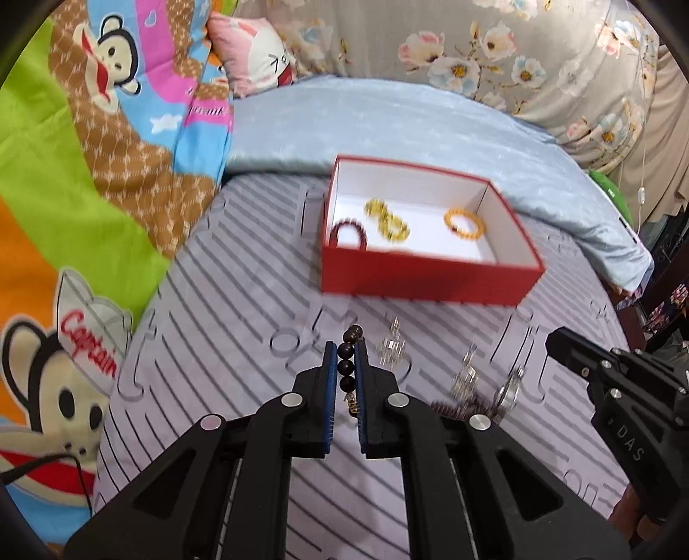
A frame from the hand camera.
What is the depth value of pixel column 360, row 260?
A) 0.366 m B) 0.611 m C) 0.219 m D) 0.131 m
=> C
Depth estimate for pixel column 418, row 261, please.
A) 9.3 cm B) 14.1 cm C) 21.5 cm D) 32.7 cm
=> C
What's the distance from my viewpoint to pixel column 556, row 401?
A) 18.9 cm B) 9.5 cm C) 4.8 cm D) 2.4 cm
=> A
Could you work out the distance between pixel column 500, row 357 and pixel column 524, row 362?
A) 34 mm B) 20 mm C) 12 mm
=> A
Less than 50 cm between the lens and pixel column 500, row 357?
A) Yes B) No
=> A
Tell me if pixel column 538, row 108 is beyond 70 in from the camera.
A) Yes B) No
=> B
